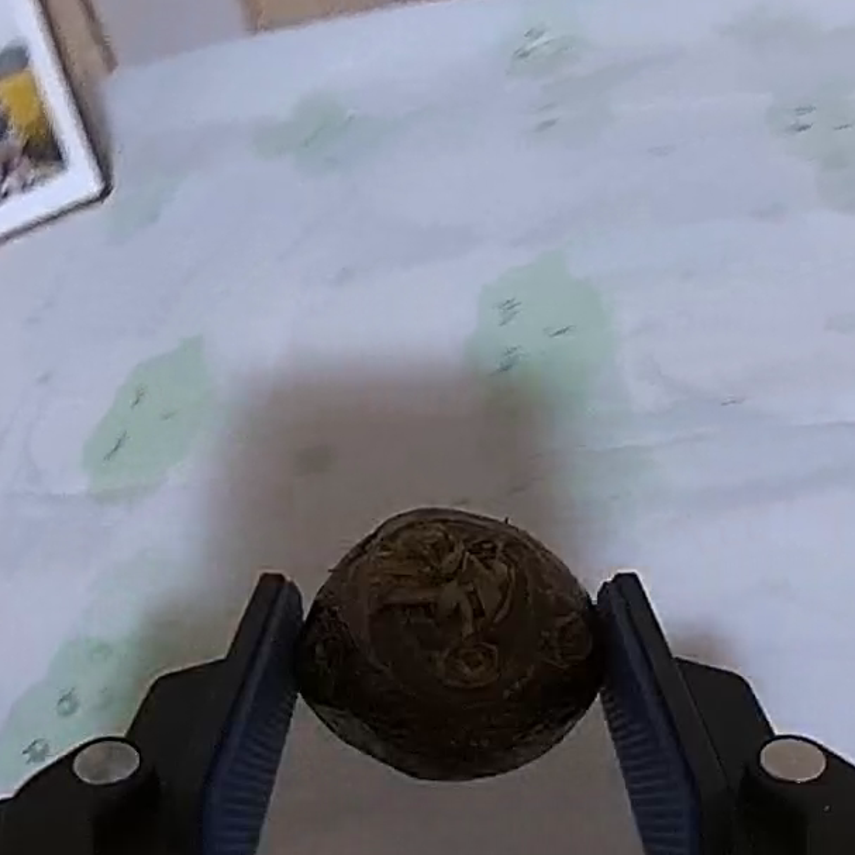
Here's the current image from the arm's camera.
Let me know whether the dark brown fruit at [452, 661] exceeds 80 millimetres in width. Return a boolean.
false

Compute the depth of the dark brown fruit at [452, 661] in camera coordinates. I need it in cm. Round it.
10 centimetres

